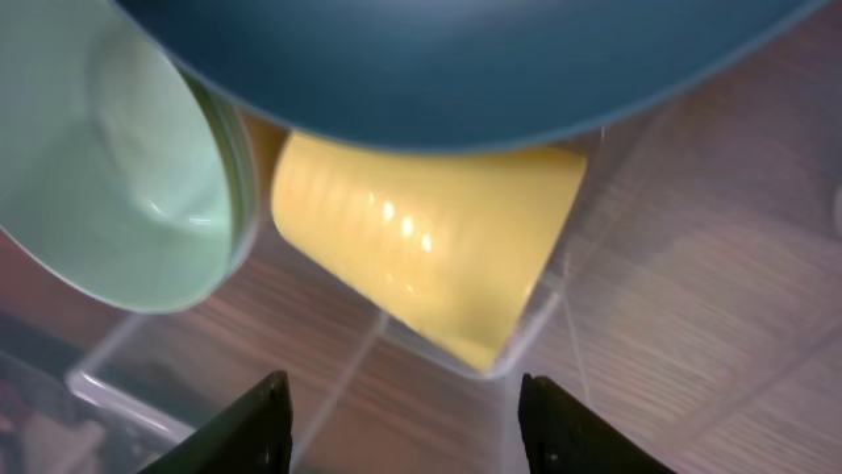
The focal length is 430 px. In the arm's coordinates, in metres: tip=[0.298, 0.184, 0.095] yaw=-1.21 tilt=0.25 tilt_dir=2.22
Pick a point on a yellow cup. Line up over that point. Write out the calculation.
Yellow cup: pixel (428, 244)
Spot straight below the gripper: (443, 307)
Error right in the image ≈ -0.005 m
Error up in the image ≈ 0.018 m
Image right, in the arm's axes = (cos(yaw), sin(yaw)) = (cos(-1.21), sin(-1.21)) = (0.353, -0.936)
Image up, in the arm's axes = (-sin(yaw), cos(yaw)) = (0.936, 0.353)
Move = error right × image right + error up × image up = -0.005 × (0.353, -0.936) + 0.018 × (0.936, 0.353) = (0.015, 0.011) m
New position = tip + move = (0.298, 0.184) + (0.015, 0.011) = (0.313, 0.195) m
Distance to move = √(0.015² + 0.011²) = 0.019 m
Lined up before the move (within 0.02 m)? 0.019 < 0.02, so yes
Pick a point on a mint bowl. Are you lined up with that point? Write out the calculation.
Mint bowl: pixel (107, 157)
Spot straight below the gripper: (443, 307)
Error right in the image ≈ -0.173 m
Error up in the image ≈ 0.013 m
Image right, in the arm's axes = (cos(yaw), sin(yaw)) = (cos(-1.21), sin(-1.21)) = (0.353, -0.936)
Image up, in the arm's axes = (-sin(yaw), cos(yaw)) = (0.936, 0.353)
Move = error right × image right + error up × image up = -0.173 × (0.353, -0.936) + 0.013 × (0.936, 0.353) = (-0.049, 0.167) m
New position = tip + move = (0.298, 0.184) + (-0.049, 0.167) = (0.249, 0.351) m
Distance to move = √((-0.049)² + 0.167²) = 0.174 m
Lined up (within 0.02 m)? 0.174 ≥ 0.02, so no
